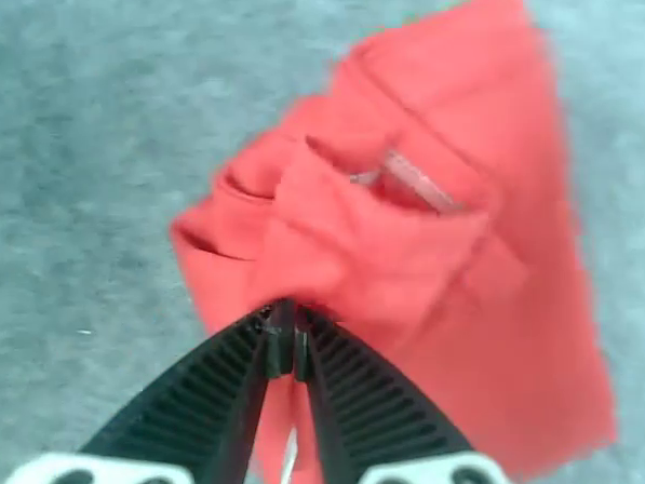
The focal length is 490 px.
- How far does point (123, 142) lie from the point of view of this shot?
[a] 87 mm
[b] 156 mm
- [b] 156 mm
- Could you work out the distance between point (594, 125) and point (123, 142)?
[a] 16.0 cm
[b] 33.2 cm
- [a] 16.0 cm
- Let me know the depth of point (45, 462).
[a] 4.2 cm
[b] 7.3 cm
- [b] 7.3 cm
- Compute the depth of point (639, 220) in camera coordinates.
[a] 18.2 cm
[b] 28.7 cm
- [a] 18.2 cm
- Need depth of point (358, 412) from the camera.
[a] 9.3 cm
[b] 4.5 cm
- [a] 9.3 cm
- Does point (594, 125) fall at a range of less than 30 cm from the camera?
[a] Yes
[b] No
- [a] Yes
